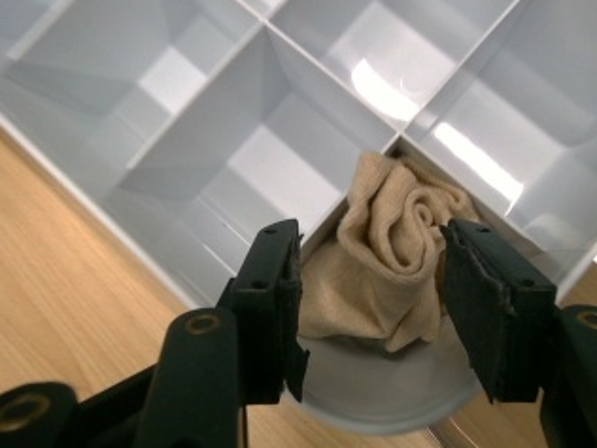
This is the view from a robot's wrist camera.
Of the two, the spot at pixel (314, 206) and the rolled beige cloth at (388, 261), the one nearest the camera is the rolled beige cloth at (388, 261).
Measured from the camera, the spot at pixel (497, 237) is 8.2 centimetres away.
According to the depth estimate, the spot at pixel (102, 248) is 20.7 centimetres from the camera.
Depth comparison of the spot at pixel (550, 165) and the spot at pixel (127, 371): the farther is the spot at pixel (127, 371).
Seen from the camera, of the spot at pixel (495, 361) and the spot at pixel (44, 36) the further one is the spot at pixel (44, 36).
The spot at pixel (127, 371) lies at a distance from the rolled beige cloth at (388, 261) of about 14.7 centimetres.
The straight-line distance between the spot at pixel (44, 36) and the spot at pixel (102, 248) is 9.4 centimetres.
